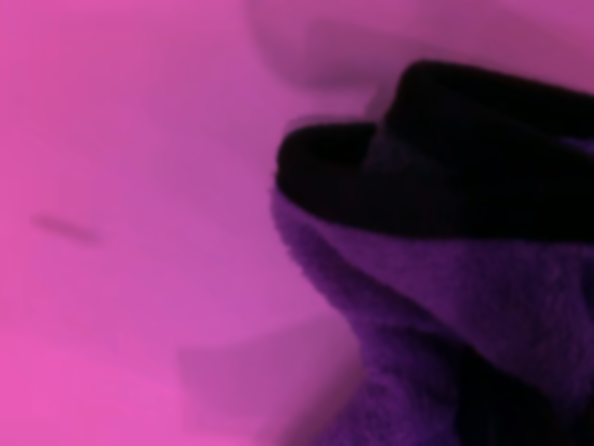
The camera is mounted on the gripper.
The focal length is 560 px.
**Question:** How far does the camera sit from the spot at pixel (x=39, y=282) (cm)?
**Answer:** 13.1 cm

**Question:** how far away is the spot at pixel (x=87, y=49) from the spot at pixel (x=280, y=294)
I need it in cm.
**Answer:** 6.7 cm

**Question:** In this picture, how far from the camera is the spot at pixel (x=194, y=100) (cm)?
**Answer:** 12.0 cm

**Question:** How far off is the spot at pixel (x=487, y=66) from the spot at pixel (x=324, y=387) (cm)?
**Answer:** 8.4 cm

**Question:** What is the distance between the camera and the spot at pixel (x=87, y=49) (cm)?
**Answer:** 11.7 cm

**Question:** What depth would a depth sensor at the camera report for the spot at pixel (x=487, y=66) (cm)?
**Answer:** 12.0 cm

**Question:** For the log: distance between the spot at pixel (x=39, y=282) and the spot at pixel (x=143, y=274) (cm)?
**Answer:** 2.3 cm

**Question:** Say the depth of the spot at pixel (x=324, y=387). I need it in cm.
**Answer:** 14.1 cm

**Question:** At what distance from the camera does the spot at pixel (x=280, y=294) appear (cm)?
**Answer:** 13.2 cm

